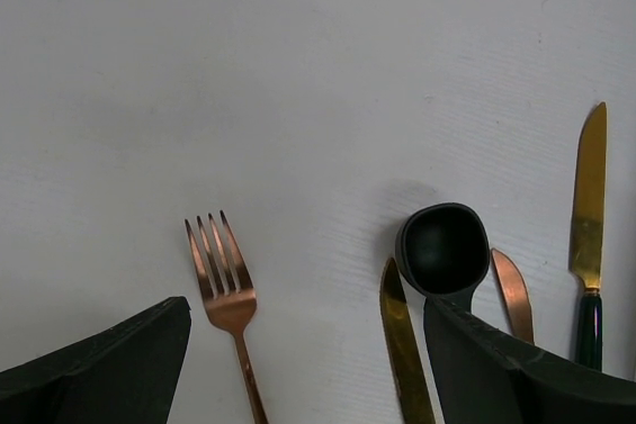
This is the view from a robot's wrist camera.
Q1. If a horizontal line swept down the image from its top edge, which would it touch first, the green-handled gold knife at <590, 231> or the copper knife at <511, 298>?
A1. the green-handled gold knife

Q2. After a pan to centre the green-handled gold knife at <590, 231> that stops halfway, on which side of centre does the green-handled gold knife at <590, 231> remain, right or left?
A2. right

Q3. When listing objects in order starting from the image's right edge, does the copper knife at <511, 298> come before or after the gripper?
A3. before

